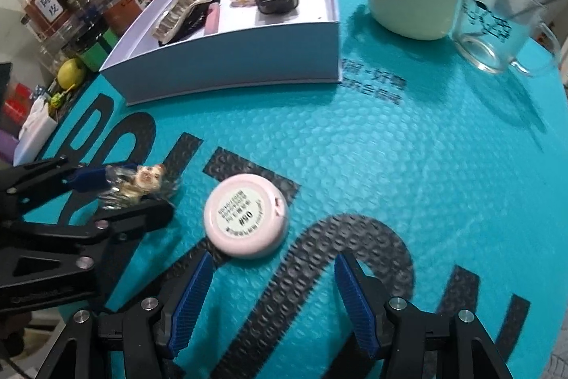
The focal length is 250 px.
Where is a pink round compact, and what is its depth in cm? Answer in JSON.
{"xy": [245, 216], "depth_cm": 13.5}
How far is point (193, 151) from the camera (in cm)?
18.4
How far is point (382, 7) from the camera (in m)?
0.171
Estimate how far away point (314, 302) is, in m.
0.130
